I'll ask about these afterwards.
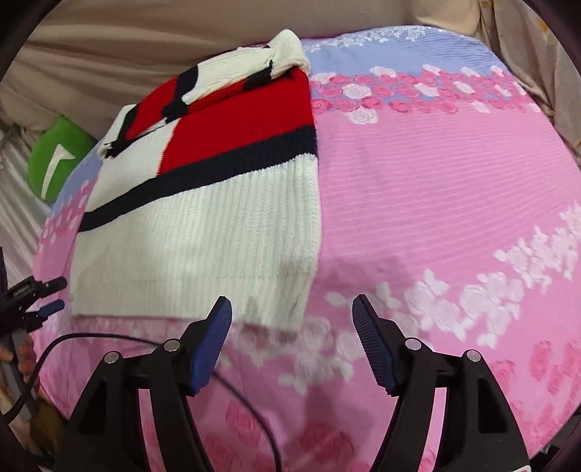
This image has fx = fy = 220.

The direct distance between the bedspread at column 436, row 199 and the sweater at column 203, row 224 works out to 211 millimetres.
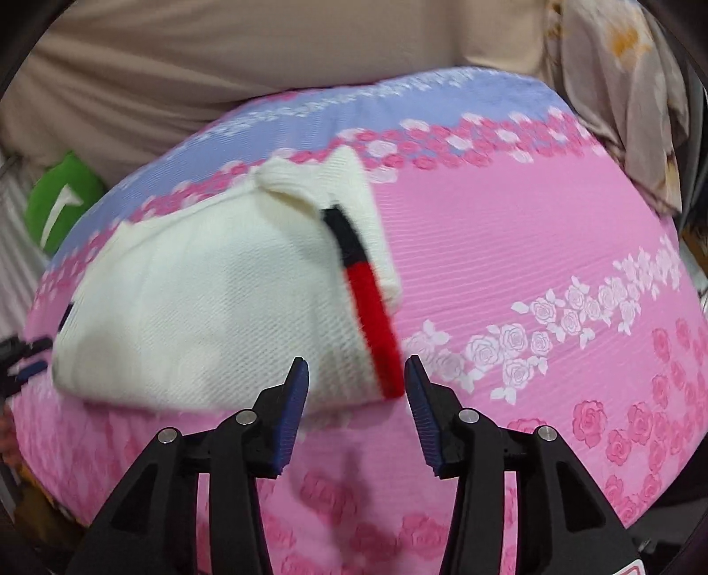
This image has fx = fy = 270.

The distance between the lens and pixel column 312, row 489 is 144 millimetres.
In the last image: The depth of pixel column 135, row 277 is 224 millimetres.
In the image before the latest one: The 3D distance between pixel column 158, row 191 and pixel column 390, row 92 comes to 323 millimetres.
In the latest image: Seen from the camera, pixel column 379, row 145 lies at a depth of 313 millimetres.
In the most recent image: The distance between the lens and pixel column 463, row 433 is 69 millimetres.
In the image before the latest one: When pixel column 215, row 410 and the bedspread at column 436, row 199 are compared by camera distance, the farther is the bedspread at column 436, row 199.
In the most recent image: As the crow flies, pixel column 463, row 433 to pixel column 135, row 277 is 318 millimetres.
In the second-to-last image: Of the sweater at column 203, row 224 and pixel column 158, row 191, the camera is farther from pixel column 158, row 191.
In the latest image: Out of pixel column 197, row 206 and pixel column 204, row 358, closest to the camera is pixel column 204, row 358.
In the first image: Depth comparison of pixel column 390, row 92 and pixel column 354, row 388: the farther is pixel column 390, row 92.
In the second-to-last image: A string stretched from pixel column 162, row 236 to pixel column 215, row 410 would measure 177 millimetres.
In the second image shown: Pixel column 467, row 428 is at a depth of 69 millimetres.
